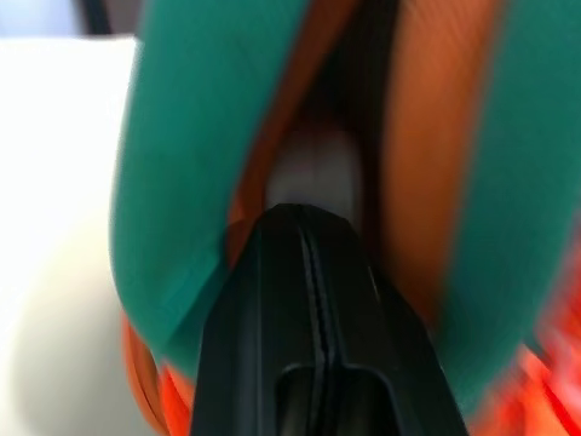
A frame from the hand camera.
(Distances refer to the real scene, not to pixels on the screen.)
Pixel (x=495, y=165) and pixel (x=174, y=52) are 1.8 inches apart.
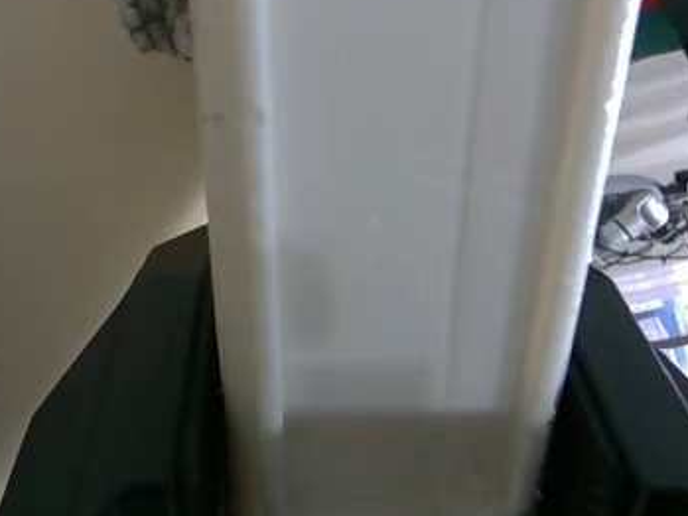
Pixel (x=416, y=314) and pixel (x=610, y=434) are 0.7 inches apart.
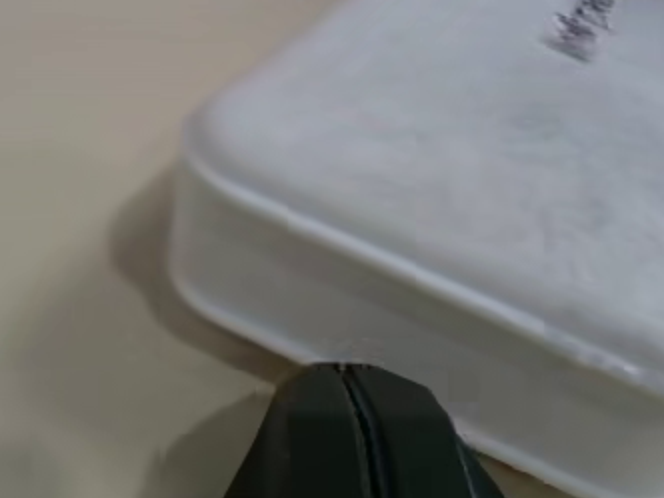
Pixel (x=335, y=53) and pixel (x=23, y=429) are 2.7 inches apart.
